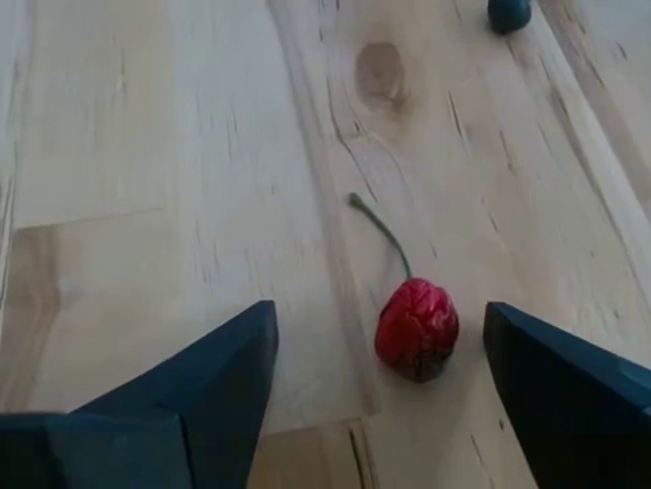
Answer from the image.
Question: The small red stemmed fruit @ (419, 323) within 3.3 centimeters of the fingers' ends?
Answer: yes

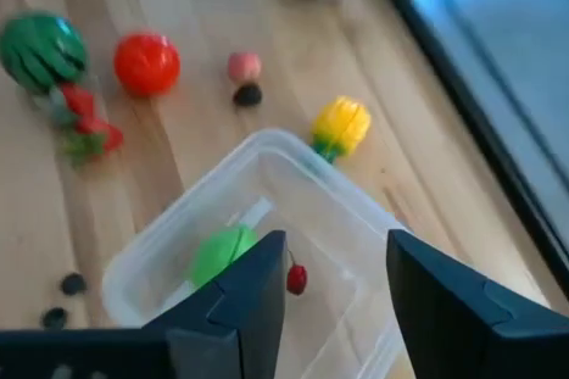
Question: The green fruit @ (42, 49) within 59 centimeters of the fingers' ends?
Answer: yes

